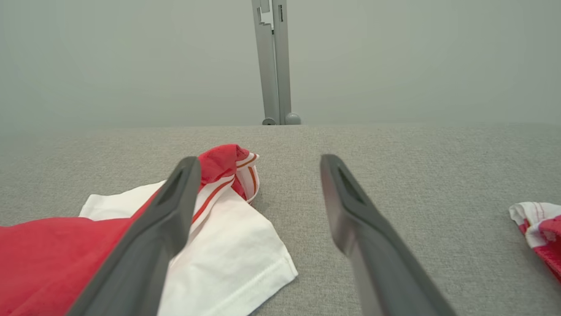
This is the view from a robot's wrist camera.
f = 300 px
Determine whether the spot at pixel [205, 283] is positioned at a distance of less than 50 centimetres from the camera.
yes
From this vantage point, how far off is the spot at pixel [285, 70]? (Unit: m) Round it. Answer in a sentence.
The spot at pixel [285, 70] is at a depth of 0.72 metres.
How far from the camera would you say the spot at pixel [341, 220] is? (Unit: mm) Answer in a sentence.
The depth of the spot at pixel [341, 220] is 89 millimetres.
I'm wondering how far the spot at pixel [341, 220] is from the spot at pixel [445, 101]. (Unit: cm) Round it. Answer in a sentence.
A straight line from the spot at pixel [445, 101] to the spot at pixel [341, 220] would be 73 centimetres long.
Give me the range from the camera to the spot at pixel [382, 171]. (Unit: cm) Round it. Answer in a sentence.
The depth of the spot at pixel [382, 171] is 35 centimetres.
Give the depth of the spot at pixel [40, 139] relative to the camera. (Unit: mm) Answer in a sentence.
In camera coordinates, the spot at pixel [40, 139] has a depth of 490 millimetres.
